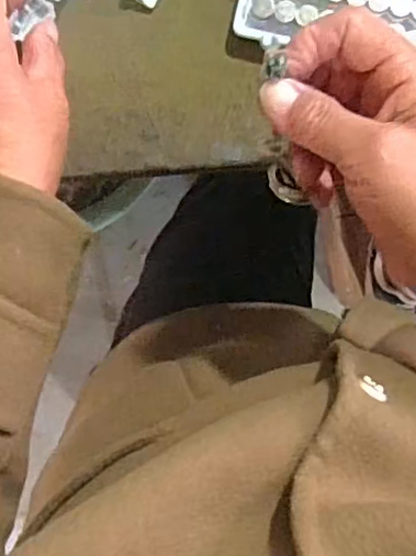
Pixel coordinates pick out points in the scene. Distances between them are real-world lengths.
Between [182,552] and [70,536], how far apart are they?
0.037m

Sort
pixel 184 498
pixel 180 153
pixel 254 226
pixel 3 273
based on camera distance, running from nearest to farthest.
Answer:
pixel 184 498, pixel 3 273, pixel 180 153, pixel 254 226

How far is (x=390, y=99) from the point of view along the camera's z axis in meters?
0.266

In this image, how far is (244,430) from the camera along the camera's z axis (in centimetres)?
24.2

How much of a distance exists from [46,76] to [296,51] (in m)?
0.124

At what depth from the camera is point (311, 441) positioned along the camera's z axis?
240mm

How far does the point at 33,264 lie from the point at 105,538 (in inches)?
5.46

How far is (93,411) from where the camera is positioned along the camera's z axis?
452 millimetres

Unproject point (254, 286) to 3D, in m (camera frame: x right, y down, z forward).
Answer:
(0.042, 0.008, 0.593)

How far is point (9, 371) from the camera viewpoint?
11.17 inches

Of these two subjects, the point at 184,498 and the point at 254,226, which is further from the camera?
the point at 254,226

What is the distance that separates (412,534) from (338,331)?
0.224 metres

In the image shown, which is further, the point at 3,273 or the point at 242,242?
the point at 242,242

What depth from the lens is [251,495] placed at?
0.229m

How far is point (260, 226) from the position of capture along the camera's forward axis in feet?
1.932

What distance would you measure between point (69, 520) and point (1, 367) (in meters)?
0.100

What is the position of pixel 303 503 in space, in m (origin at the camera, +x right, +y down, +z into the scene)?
(0.032, 0.076, 0.216)

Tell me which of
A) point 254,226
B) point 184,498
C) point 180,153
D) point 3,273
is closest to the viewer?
point 184,498

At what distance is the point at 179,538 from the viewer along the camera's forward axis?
20.7 cm

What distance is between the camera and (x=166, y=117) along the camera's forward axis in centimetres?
36.1

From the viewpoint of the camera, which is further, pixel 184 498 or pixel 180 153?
pixel 180 153

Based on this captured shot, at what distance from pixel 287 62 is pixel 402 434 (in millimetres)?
159

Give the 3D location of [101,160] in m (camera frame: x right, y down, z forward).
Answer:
(-0.059, -0.065, 0.364)
